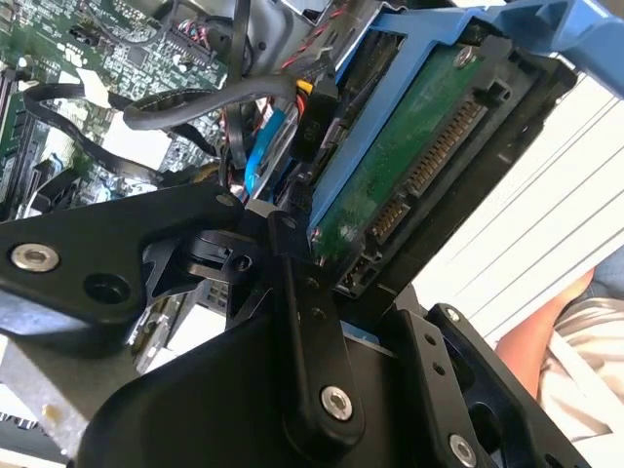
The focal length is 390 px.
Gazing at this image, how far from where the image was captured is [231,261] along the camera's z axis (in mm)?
106

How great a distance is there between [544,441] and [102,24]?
32.8 cm

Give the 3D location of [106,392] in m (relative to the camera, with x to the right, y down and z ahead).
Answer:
(-0.033, 0.026, 0.062)

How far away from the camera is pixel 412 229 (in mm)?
97

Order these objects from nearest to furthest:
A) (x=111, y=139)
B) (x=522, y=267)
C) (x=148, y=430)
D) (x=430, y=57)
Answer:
(x=148, y=430), (x=430, y=57), (x=111, y=139), (x=522, y=267)

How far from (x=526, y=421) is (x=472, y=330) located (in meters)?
0.030

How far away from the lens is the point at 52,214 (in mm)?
74

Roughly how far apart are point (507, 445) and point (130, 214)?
0.328 ft

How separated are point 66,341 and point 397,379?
0.067 metres

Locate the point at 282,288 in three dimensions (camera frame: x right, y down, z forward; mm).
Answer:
(-7, 12, 86)

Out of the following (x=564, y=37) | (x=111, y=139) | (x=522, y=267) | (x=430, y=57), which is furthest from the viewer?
(x=522, y=267)

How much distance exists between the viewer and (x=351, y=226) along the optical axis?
0.111 metres

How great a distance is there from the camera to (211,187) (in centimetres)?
11.0

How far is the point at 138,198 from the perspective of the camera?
9.1cm

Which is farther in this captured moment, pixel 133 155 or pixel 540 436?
pixel 133 155

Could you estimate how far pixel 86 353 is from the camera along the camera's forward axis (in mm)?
64

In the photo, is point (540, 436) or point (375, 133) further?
point (375, 133)

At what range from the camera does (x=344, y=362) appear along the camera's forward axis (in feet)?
0.241

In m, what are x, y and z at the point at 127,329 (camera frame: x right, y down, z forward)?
(-0.031, 0.016, 0.065)

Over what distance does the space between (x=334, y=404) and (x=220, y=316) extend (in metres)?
0.164

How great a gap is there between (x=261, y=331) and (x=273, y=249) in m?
0.026

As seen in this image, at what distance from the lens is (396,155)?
10.4 centimetres
